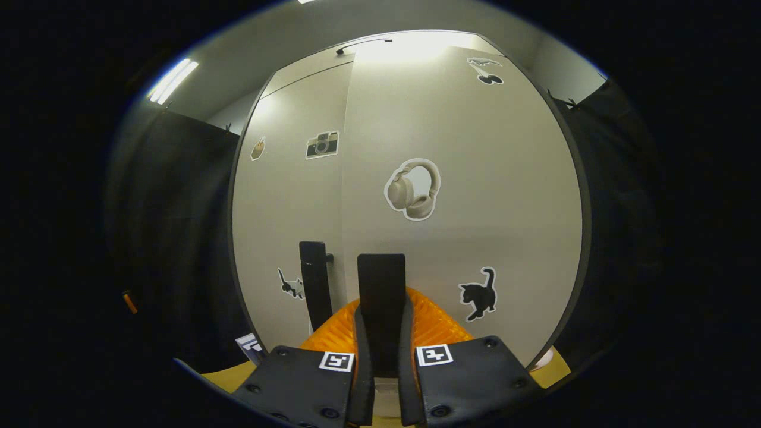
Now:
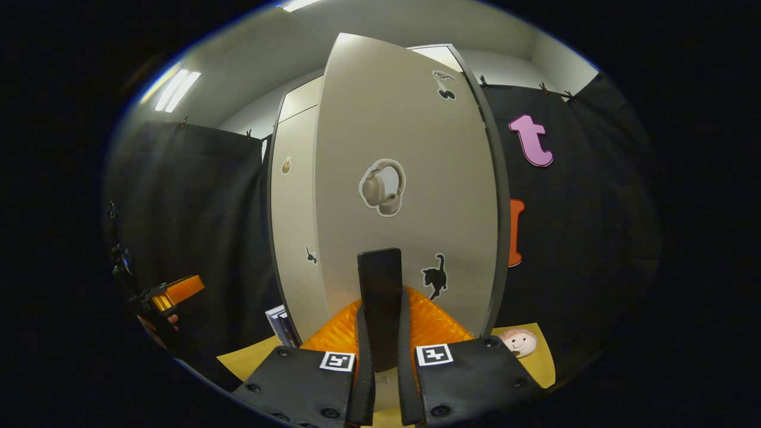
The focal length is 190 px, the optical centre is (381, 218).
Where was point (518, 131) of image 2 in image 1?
hidden
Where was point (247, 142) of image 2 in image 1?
[225, 137]
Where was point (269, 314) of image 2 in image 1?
[240, 342]
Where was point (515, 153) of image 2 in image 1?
hidden
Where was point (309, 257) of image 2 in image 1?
[284, 288]
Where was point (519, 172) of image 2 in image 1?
hidden
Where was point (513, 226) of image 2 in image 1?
hidden
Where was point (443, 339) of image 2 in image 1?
on the gripper
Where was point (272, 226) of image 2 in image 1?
[233, 236]
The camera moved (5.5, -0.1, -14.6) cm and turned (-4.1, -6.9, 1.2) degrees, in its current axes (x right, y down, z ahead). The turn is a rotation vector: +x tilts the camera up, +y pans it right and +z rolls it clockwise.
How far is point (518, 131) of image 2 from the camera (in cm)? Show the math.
Match in image 1: hidden, so can't triangulate
Depth by eye ≈ 58.6 cm
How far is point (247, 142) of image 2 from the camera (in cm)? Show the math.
Match in image 1: (225, 137)
Lens distortion: too large to triangulate
Depth by eye ≈ 93.0 cm
